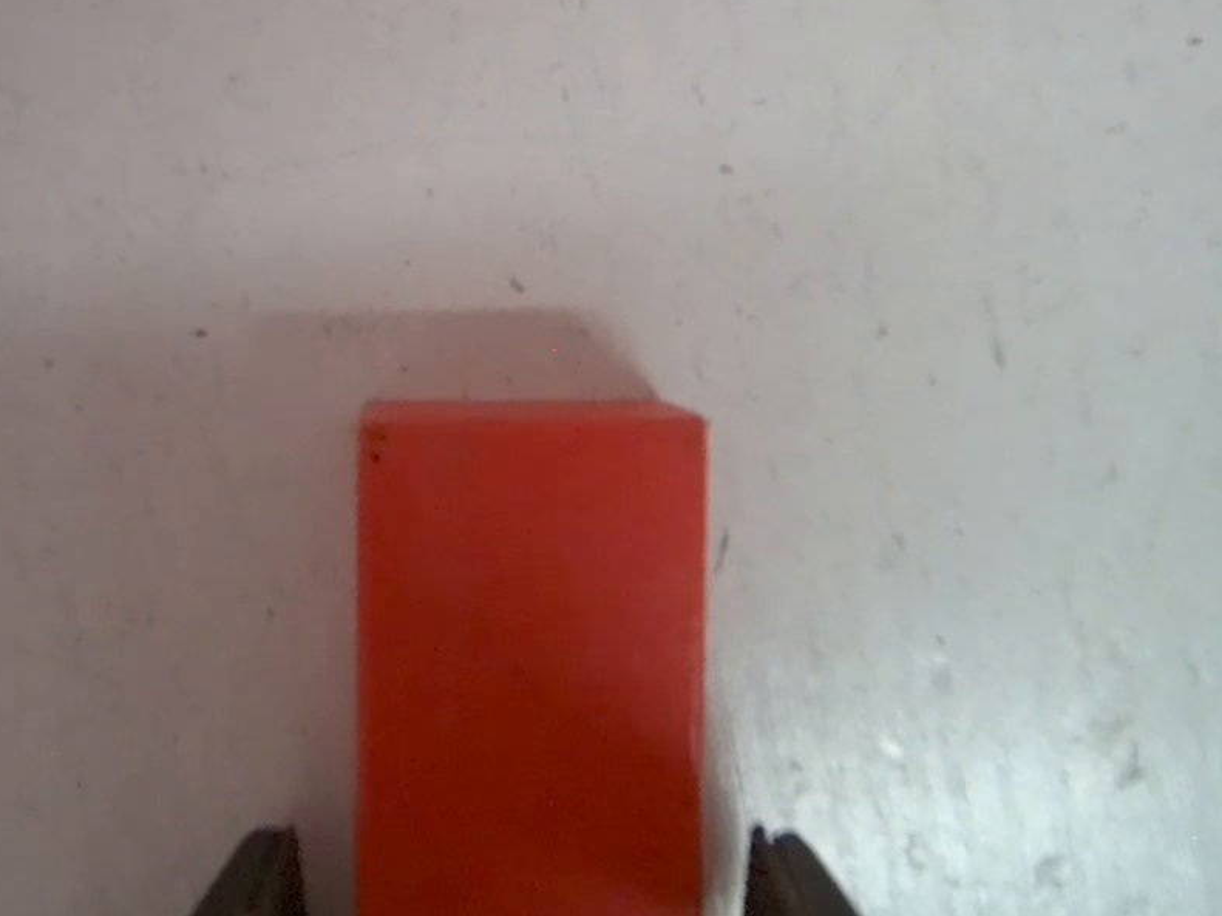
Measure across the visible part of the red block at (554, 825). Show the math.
Actual size ≈ 2.9 cm
Endpoints: (355, 829), (703, 823)
Apparent size = √((703 - 355)² + (829 - 823)²) = 348 px
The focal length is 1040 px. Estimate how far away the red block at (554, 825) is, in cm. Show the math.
Depth = focal length · actual size / apparent size = 1040 · 2.9 / 348 = 8.7 cm
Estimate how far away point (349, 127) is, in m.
0.096
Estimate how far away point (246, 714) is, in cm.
9.7
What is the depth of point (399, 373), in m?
0.097
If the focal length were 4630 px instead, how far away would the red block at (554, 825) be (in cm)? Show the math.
Depth = focal length · actual size / apparent size = 4630 · 2.9 / 348 = 38.6 cm
